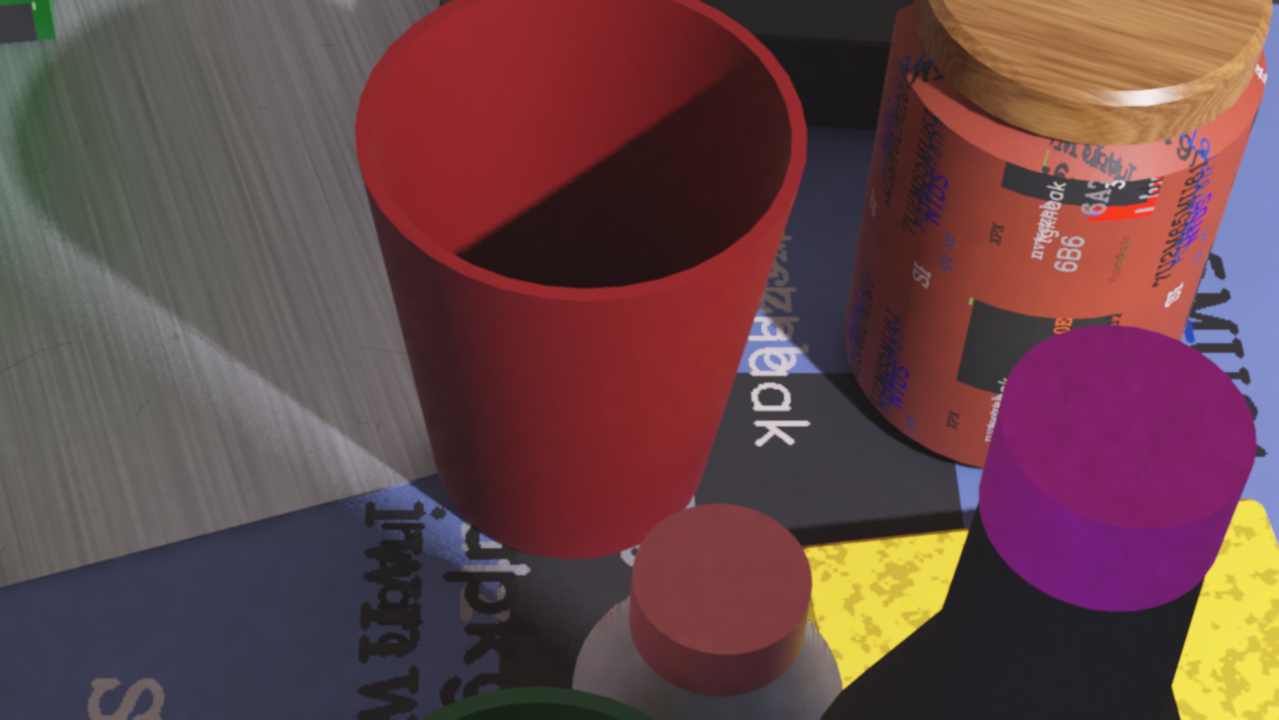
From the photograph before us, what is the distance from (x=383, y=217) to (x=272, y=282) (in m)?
0.13

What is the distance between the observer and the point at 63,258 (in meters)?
0.60

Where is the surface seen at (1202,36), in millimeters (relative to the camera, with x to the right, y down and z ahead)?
(111, -64, 489)

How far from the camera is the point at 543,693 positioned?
15.94 inches

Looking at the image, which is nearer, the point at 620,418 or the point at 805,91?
the point at 620,418

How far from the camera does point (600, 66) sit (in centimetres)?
53.1

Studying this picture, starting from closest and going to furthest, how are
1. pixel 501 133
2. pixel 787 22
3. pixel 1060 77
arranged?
1. pixel 1060 77
2. pixel 501 133
3. pixel 787 22

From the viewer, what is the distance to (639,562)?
41.3 centimetres

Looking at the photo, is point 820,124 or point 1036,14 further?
point 820,124

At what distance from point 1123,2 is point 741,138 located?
83 mm

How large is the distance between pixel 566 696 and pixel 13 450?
20.9cm

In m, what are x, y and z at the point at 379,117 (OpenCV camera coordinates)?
(-0.052, -0.048, 0.496)

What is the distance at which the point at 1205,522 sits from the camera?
0.28 m

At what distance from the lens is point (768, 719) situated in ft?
1.38

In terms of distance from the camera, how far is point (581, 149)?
54.6cm

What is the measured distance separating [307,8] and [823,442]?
191 millimetres

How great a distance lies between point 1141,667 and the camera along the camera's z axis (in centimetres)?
30.7

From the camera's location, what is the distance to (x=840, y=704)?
1.192ft

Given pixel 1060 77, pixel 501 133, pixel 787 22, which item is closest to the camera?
pixel 1060 77

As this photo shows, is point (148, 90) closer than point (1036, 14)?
No

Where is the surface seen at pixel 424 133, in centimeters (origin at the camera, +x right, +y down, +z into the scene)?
(-4.5, -4.7, 52.0)

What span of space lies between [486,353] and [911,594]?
0.345 ft

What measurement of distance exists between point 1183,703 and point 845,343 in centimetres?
12.7
